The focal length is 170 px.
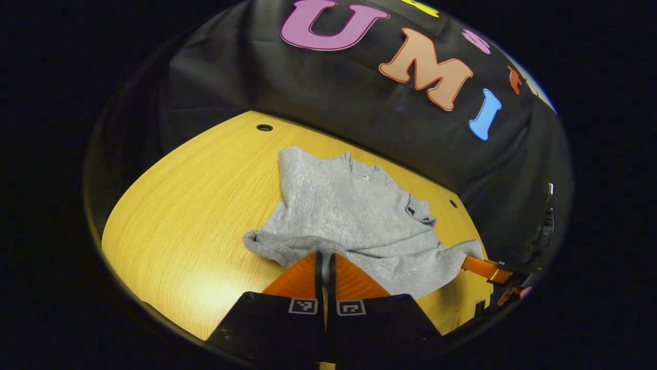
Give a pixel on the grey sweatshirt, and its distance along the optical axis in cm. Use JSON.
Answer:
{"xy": [344, 215], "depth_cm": 24.9}

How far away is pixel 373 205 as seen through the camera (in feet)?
1.059

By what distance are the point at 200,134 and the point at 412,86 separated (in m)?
0.694

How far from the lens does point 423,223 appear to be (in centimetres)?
33.1

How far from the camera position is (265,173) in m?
0.319

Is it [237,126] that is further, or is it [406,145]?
[406,145]

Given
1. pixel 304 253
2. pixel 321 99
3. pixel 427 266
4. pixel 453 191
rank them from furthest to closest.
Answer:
pixel 453 191 > pixel 321 99 > pixel 427 266 > pixel 304 253

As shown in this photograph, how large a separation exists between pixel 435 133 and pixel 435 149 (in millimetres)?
80

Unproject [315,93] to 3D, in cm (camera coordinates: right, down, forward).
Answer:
(-4.4, -37.3, 48.2)

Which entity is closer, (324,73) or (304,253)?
(304,253)

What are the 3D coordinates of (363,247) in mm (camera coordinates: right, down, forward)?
(53, 105, 236)

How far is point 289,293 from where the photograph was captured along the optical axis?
0.245 ft

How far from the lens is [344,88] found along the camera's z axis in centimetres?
45.8

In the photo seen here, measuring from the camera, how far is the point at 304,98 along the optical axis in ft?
1.644

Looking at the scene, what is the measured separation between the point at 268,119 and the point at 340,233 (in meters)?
0.543

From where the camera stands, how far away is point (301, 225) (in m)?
0.221

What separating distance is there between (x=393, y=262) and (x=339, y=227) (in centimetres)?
11.5

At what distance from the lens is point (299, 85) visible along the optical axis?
460mm
